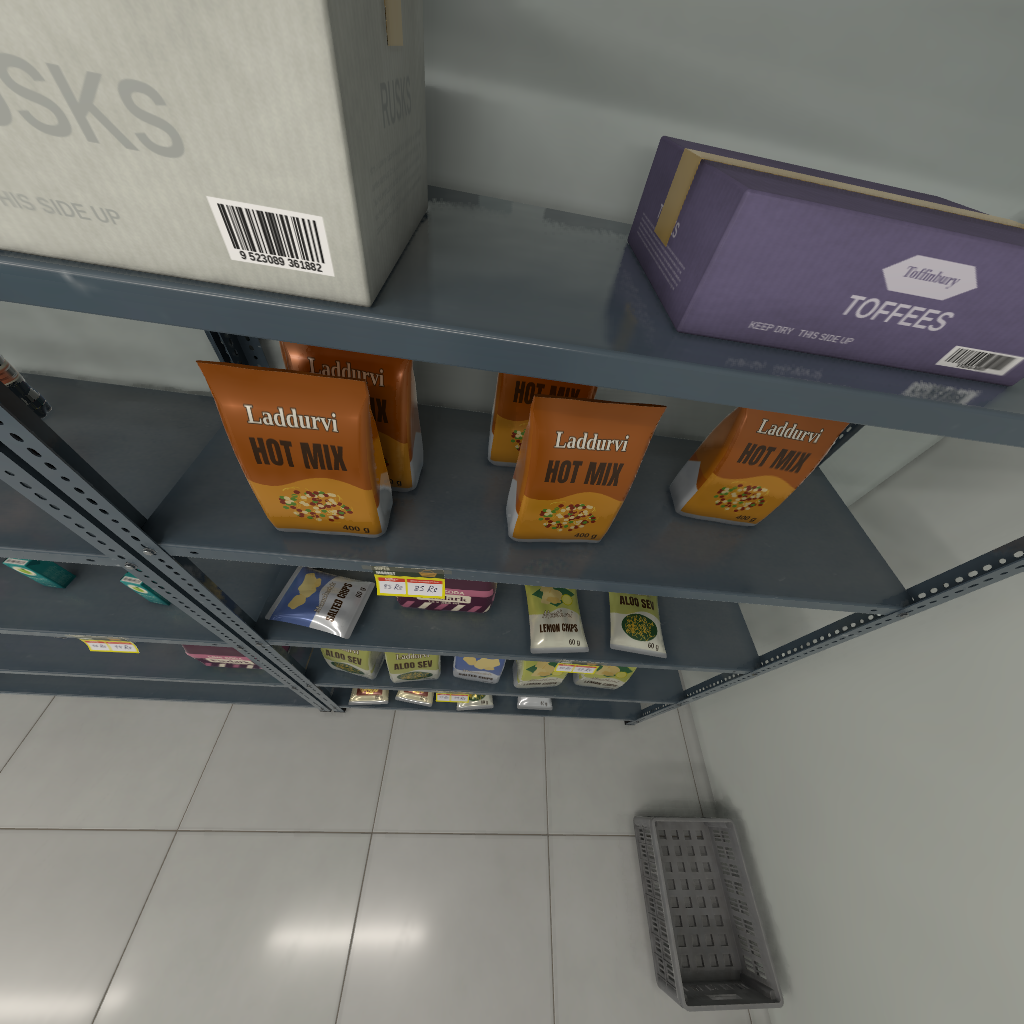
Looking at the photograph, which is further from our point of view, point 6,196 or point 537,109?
point 537,109

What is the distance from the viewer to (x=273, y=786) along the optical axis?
126.4cm

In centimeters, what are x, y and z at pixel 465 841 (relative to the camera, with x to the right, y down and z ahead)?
(-15.9, 112.4, 124.9)

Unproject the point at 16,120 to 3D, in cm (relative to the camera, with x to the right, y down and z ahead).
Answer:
(-25.7, -20.3, 19.0)

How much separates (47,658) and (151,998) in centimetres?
95.3

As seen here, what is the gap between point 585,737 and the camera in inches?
58.85

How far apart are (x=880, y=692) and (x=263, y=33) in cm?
143.0

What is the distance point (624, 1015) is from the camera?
1069 millimetres

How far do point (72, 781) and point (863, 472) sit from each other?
2.54 m

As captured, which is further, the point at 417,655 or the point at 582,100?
the point at 417,655

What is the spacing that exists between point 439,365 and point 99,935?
71.06 inches

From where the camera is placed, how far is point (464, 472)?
0.66 m

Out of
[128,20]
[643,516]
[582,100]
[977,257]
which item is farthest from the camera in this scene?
[643,516]

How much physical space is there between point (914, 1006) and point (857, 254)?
1.48 metres

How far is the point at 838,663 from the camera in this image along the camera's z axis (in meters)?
1.01

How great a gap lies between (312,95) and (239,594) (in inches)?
38.59

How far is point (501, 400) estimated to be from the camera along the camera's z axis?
0.57 meters

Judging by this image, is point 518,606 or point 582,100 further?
point 518,606

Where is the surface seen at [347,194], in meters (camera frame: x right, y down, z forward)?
(-0.095, -0.183, 0.212)

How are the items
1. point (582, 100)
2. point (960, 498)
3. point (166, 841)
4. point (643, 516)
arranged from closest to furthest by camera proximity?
point (582, 100)
point (643, 516)
point (960, 498)
point (166, 841)

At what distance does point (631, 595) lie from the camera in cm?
94.2

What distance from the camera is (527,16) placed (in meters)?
0.40

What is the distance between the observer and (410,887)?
1164 mm
